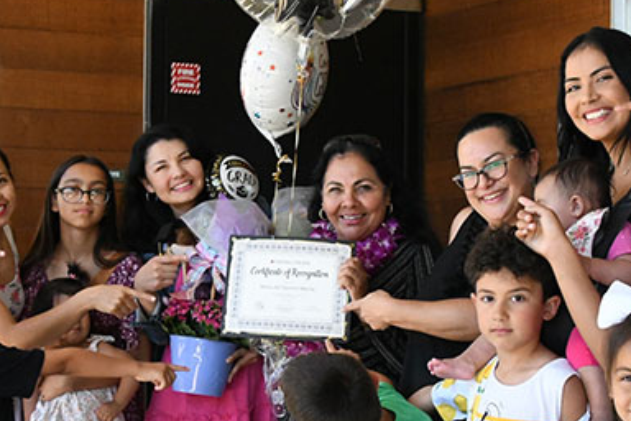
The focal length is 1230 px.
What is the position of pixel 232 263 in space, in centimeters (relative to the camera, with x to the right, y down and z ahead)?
(-20, 13, 297)

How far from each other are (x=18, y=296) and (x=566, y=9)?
211 centimetres

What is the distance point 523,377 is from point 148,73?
2624 millimetres

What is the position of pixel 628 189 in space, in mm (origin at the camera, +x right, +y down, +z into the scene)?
(623, -41, 2437)

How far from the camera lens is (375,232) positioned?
9.89 ft

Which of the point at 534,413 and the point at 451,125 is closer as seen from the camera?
the point at 534,413

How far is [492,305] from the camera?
2353 mm

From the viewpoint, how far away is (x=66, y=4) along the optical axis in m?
4.49

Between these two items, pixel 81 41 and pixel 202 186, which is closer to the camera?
pixel 202 186

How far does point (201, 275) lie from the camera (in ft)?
10.4

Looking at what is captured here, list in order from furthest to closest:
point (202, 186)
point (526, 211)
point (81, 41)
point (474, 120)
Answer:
point (81, 41) > point (202, 186) > point (474, 120) > point (526, 211)

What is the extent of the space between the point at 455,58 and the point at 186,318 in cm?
220

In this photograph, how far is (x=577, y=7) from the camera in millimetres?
4227

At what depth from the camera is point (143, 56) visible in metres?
4.61

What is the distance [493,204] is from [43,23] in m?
2.39

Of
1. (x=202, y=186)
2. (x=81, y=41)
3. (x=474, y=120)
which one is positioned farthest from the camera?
(x=81, y=41)

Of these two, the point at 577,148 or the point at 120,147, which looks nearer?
the point at 577,148

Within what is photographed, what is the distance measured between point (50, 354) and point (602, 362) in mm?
1465

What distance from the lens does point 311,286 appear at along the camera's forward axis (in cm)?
289

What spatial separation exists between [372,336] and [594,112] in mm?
819

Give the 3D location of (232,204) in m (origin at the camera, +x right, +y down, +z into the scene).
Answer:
(-0.22, -0.02, 3.23)

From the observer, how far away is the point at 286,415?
294 centimetres

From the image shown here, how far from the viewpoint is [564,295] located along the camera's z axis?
86.6 inches
